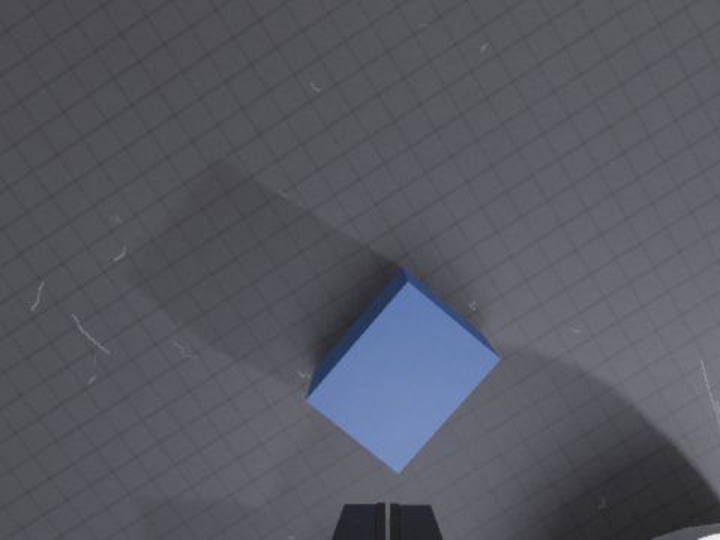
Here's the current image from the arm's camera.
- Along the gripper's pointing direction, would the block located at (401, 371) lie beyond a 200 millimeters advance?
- No.
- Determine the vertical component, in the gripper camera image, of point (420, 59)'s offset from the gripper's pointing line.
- A correction of 127 millimeters up.
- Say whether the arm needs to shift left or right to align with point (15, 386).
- I'm going with left.
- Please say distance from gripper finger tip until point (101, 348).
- That's about 205 millimeters.
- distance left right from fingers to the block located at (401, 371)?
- Around 5 millimeters to the right.
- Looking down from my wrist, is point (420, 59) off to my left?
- No.
